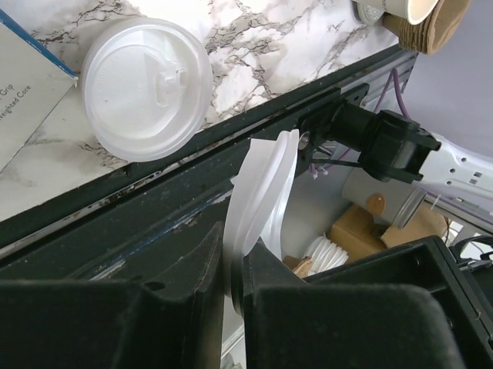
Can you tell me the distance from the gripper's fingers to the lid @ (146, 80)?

~12.7 cm

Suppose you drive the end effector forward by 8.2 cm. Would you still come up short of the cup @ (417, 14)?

yes

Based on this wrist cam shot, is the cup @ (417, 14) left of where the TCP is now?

no

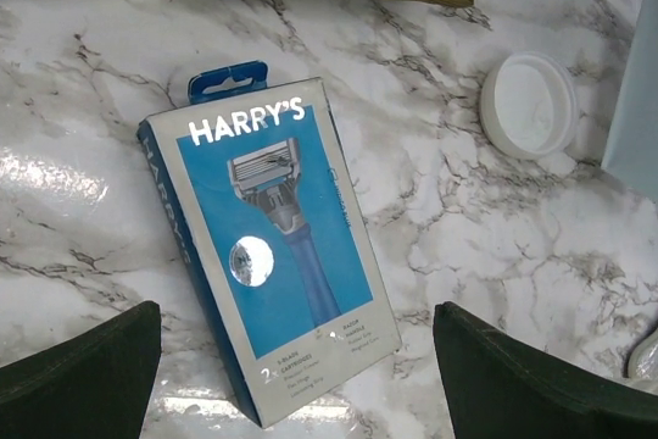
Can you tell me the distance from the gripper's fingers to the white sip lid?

~36.0 cm

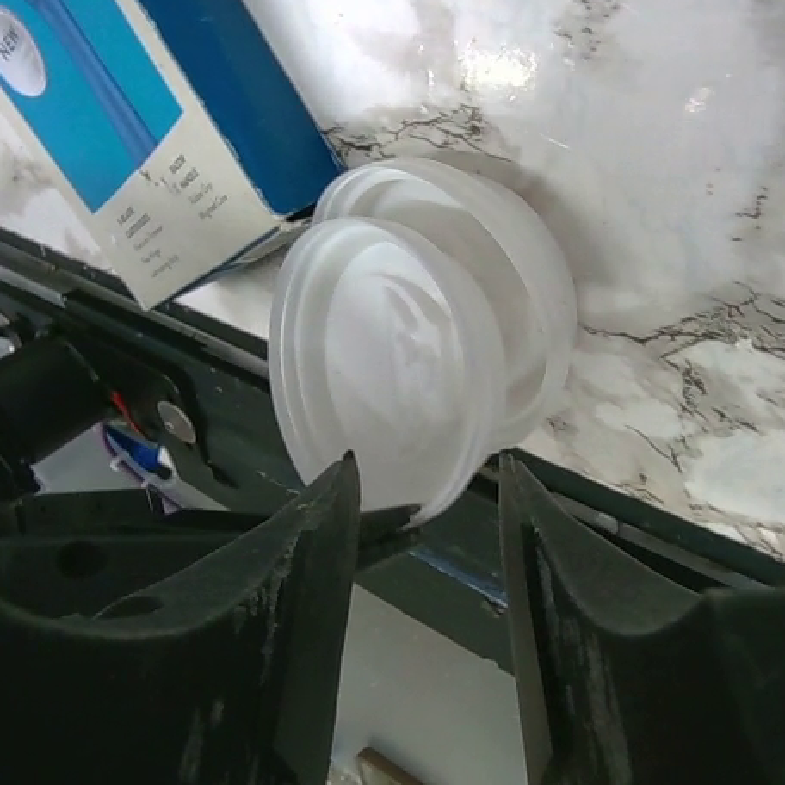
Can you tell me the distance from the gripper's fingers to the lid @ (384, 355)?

~6.0 cm

